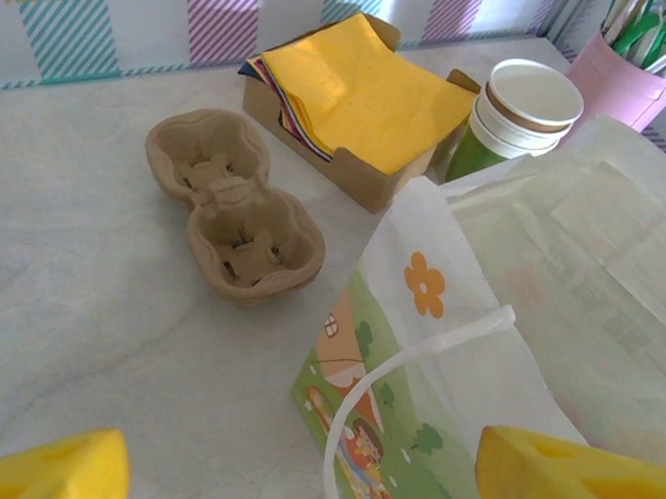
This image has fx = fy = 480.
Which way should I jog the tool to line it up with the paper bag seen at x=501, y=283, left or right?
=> right
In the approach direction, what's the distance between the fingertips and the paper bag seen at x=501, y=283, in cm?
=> around 20.2 cm
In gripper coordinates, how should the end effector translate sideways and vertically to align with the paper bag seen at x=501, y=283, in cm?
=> right by 12.9 cm, then down by 6.8 cm
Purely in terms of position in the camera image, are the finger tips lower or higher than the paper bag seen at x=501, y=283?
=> lower
